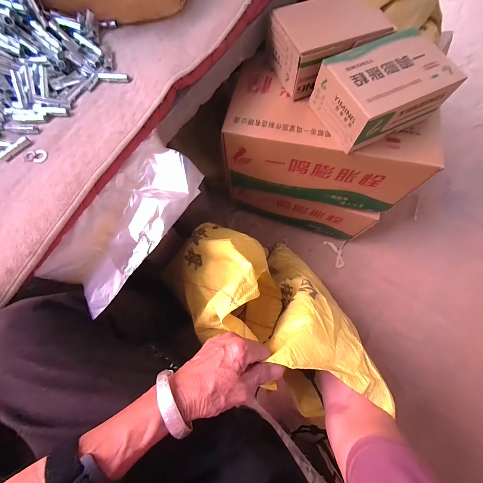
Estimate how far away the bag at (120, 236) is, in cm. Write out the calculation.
Edges: (157, 134), (40, 277)
Physical span ≈ 26.5 cm
Span in the image = √((157 - 40)² + (277 - 134)²) = 185 px
Focal length ≈ 220 px
Distance = focal length × physical span / span in the image = 220 × 26.5 / 185 = 31.5 cm
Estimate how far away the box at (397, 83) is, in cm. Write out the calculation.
Edges: (317, 118), (450, 60)
Physical span ≈ 24.4 cm
Span in the image = √((450 - 317)² + (118 - 60)²) = 145 px
Distance = focal length × physical span / span in the image = 220 × 24.4 / 145 = 37.0 cm
